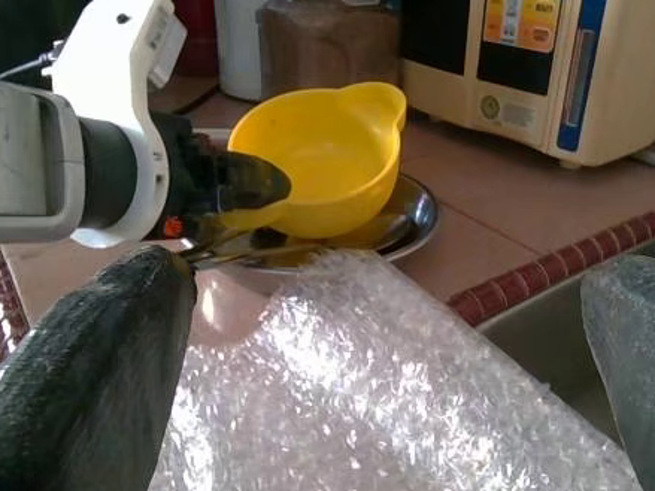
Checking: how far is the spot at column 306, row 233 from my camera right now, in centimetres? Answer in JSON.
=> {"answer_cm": 36.2}
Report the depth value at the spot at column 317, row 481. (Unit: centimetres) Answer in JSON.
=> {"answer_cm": 20.3}
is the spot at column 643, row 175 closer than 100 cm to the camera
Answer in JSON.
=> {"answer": true}
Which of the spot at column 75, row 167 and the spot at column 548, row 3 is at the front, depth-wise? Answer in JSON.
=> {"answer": "spot at column 75, row 167"}
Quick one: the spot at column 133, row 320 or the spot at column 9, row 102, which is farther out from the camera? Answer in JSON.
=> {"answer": "spot at column 9, row 102"}
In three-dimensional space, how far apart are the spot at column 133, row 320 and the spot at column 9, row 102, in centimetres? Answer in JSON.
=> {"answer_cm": 17.1}
